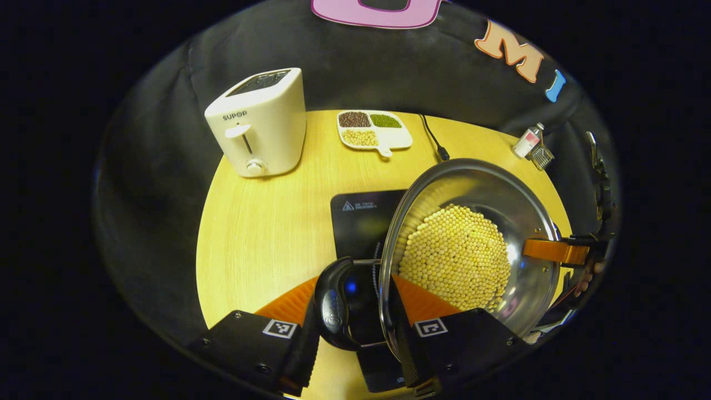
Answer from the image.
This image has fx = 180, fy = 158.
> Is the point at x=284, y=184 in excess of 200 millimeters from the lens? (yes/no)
Yes.
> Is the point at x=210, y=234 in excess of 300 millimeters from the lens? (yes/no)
No.
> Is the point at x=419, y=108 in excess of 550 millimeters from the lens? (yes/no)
No.
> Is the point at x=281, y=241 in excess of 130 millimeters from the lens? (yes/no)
Yes.
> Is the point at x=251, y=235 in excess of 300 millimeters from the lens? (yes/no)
No.
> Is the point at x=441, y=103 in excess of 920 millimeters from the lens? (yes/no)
No.
